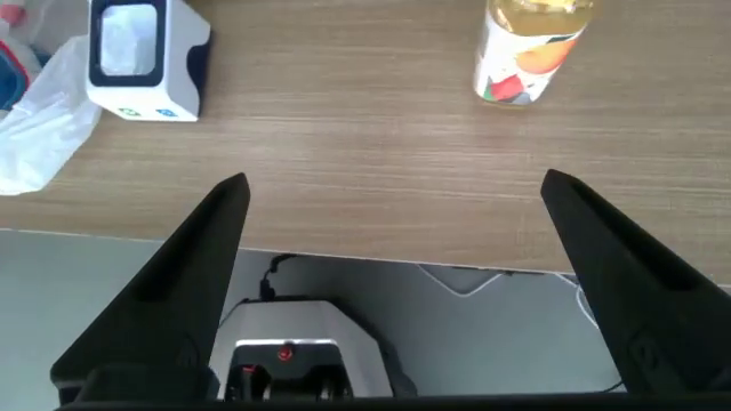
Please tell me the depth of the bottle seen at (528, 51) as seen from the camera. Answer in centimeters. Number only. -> 24.6
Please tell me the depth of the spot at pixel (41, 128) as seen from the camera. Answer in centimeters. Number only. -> 36.9
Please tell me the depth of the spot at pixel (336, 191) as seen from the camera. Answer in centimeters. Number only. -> 36.9
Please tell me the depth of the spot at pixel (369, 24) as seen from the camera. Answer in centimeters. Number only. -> 39.0
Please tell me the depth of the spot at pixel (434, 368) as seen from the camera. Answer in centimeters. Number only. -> 101.7
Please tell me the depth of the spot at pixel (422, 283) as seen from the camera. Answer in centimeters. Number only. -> 104.9
